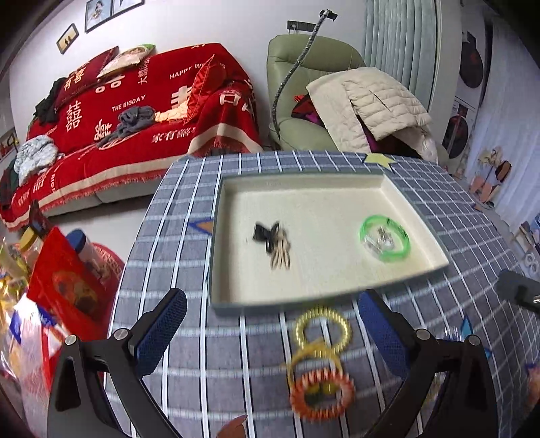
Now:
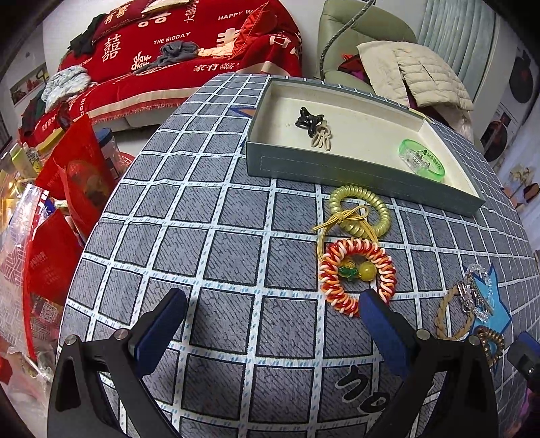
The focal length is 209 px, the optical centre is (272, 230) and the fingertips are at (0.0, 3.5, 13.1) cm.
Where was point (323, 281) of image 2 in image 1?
[295, 406]
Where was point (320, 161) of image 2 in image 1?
[278, 305]
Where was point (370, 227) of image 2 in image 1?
[332, 348]
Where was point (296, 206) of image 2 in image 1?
[265, 345]
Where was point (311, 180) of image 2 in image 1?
[275, 310]
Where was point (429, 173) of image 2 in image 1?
[392, 257]
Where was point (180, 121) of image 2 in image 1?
[145, 249]
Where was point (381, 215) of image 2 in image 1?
[343, 330]
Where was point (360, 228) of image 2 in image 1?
[322, 353]
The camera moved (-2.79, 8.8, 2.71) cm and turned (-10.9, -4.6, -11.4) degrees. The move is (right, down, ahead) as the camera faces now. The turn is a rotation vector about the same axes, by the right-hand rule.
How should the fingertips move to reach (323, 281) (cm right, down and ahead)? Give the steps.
Same point in image 1: (295, 406)
Lens distortion: too large to triangulate
Estimated depth ≈ 11.7 cm
Right of the camera ≈ 3.0 cm
Down from the camera ≈ 3.0 cm
From the fingertips = (right, down, depth) − fingertips = (3.0, 3.0, 11.7) − (0.0, 3.5, 13.1) = (3.0, -0.5, -1.4) cm
Is that point where the fingertips would close? maybe
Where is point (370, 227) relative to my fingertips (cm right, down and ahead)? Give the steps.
Same point in image 1: (332, 348)
Lens distortion: too large to triangulate
Estimated depth ≈ 14.4 cm
Right of the camera ≈ 7.3 cm
Down from the camera ≈ -0.3 cm
From the fingertips = (right, down, depth) − fingertips = (7.3, -0.3, 14.4) − (0.0, 3.5, 13.1) = (7.3, -3.8, 1.3) cm
Is that point where the fingertips would close? no
